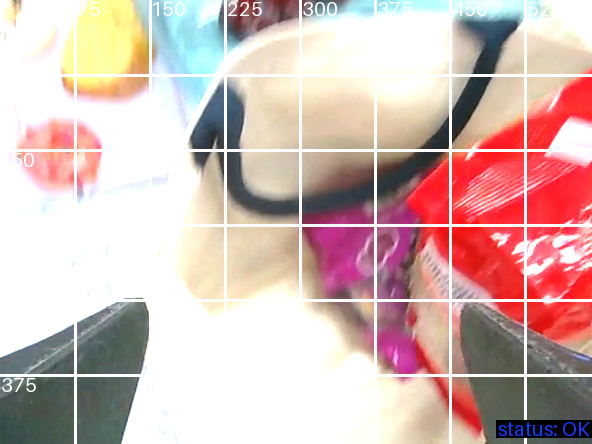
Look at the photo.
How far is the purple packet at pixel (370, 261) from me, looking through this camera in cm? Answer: 42.3 cm
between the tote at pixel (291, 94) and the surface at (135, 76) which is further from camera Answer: The surface at (135, 76)
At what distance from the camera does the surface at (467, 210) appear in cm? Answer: 17.0 cm
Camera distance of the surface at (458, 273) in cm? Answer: 18.3 cm
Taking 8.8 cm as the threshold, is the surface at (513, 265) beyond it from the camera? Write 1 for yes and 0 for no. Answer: 1
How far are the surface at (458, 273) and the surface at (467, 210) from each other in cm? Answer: 2.5 cm
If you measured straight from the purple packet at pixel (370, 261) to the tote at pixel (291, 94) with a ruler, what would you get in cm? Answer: 16.7 cm
